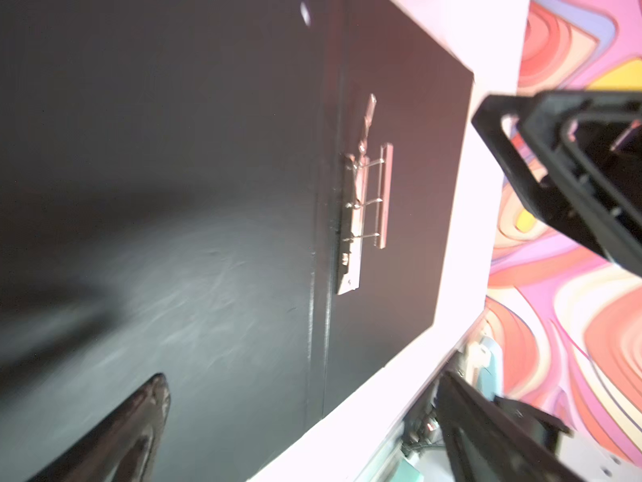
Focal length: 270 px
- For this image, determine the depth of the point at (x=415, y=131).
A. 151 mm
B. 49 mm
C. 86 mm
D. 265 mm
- D.
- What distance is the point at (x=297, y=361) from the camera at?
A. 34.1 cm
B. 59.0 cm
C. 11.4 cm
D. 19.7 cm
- D.
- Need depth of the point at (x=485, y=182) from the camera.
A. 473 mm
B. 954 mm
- A.
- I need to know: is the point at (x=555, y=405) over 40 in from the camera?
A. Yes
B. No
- B.
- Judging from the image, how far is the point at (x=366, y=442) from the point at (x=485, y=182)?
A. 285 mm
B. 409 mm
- B.
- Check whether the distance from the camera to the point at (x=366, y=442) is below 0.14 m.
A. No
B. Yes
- A.
